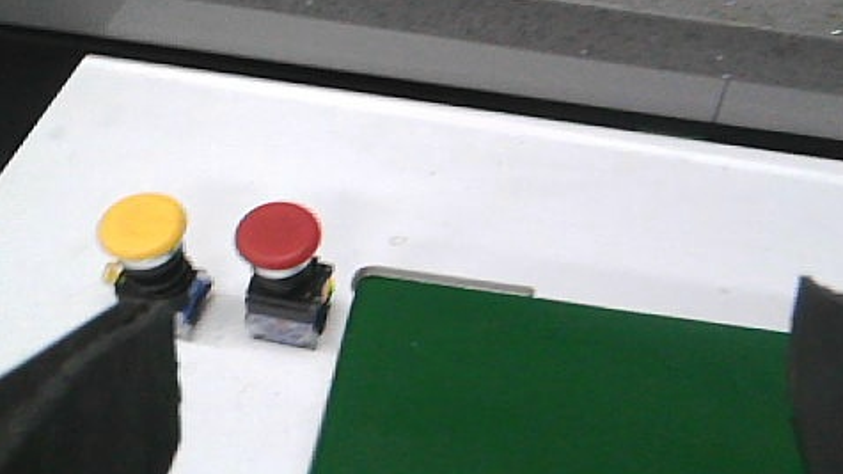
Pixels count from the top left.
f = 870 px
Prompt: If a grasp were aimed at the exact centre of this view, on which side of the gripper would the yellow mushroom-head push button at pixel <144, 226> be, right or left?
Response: left

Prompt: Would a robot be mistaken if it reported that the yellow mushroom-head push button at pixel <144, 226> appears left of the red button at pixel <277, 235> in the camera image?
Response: no

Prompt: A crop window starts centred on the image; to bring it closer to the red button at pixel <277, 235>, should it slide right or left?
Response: left

